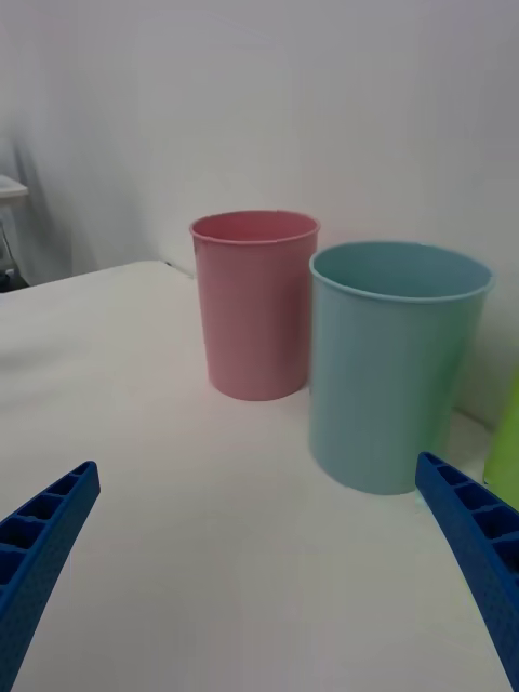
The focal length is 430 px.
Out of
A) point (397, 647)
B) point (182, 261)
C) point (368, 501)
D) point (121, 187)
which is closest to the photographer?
point (397, 647)

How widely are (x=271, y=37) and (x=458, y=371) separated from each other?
0.525 meters

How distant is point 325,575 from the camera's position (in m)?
0.363

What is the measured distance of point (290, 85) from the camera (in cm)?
59.1

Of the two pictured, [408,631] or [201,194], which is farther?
[201,194]

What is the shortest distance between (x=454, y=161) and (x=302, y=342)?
273mm

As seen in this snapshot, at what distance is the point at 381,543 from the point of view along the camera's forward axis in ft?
1.276

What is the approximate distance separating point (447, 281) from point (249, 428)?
28.3cm

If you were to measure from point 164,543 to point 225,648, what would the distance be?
0.109 metres

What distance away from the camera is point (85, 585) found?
0.360 m

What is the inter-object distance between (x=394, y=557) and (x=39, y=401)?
1.607 ft

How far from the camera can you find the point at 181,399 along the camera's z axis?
589 millimetres

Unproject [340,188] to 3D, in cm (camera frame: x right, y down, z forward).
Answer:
(11.7, -22.2, 58.6)

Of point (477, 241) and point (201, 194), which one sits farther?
point (201, 194)

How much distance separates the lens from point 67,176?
1.447 meters

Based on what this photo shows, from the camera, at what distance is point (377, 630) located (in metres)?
0.324

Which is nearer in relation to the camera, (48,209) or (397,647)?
(397,647)

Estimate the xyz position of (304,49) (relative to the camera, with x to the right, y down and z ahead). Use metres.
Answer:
(0.065, -0.396, 0.554)

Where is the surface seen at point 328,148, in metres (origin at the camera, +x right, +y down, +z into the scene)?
(0.100, -0.275, 0.579)

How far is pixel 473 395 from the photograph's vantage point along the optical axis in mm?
534

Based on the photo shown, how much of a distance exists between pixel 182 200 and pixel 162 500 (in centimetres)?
67.8

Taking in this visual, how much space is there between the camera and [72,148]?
1.316 meters

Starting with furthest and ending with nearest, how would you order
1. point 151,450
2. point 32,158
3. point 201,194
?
point 32,158 > point 201,194 > point 151,450
